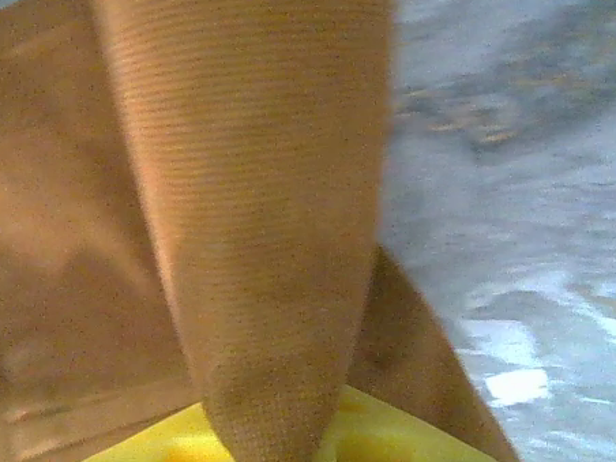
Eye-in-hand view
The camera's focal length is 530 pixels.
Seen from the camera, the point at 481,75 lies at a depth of 0.228 meters.
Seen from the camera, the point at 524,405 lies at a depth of 0.250 meters.
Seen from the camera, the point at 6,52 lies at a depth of 0.239 meters.
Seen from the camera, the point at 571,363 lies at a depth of 0.245 meters.
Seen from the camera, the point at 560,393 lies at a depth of 0.248 meters.
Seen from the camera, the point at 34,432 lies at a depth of 0.261 meters.
